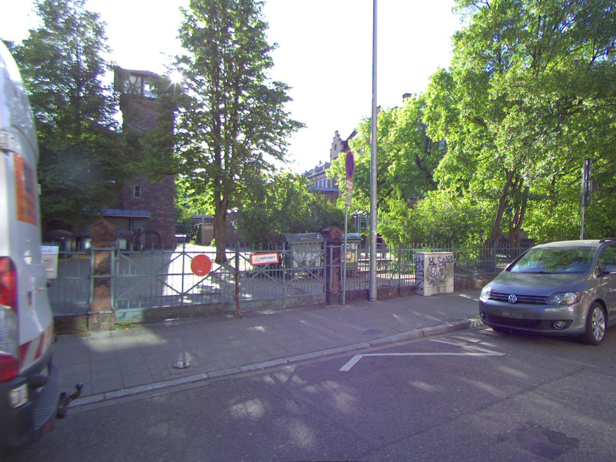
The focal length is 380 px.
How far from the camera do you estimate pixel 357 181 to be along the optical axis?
37055 millimetres

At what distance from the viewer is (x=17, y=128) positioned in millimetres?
2591

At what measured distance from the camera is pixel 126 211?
1087 inches

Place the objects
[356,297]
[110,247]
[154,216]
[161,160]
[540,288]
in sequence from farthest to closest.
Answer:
[154,216], [161,160], [356,297], [110,247], [540,288]

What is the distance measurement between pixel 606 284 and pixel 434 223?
7.74m

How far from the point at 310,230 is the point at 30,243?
9.86 metres

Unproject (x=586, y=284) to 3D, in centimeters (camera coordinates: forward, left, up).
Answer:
(554, -424, -78)

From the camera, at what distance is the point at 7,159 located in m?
2.32

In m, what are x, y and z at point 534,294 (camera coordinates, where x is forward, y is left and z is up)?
(5.62, -3.47, -0.94)

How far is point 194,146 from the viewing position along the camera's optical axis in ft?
58.4

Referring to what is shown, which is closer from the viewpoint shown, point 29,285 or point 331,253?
point 29,285

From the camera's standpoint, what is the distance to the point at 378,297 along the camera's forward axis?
8839mm

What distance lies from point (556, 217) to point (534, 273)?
10041mm

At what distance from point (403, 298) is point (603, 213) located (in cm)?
1290

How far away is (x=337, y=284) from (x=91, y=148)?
666 inches

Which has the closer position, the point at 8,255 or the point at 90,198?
the point at 8,255

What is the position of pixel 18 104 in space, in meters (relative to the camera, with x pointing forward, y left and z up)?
(2.40, 1.75, 0.74)

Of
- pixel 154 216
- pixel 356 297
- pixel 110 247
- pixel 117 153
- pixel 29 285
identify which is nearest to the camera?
pixel 29 285

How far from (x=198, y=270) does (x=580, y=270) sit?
6.33 meters

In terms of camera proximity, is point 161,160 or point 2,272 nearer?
point 2,272

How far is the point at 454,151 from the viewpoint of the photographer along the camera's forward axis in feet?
50.3

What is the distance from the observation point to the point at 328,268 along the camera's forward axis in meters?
8.32

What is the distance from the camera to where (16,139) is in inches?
104
